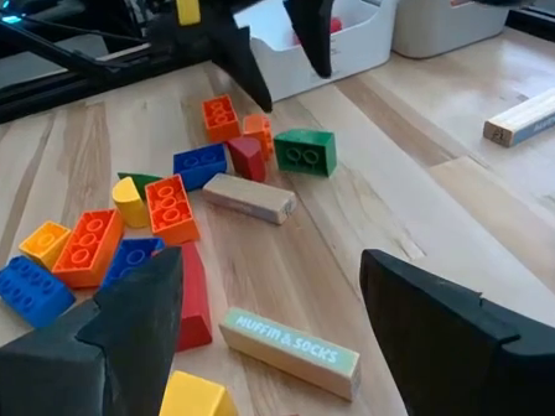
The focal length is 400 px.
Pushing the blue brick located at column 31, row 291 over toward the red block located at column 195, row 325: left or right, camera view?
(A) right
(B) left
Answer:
(A)
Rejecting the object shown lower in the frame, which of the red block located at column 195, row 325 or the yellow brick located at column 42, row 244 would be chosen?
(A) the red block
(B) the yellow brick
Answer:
(B)
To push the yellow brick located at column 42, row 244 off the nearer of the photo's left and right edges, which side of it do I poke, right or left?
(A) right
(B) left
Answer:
(A)
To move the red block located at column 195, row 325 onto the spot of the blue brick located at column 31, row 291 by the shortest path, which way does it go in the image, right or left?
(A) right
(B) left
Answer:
(B)
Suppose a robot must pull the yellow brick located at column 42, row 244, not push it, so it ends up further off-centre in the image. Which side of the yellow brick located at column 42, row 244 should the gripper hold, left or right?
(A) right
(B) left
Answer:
(B)
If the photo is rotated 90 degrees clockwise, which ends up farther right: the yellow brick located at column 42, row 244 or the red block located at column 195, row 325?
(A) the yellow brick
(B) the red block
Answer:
(A)
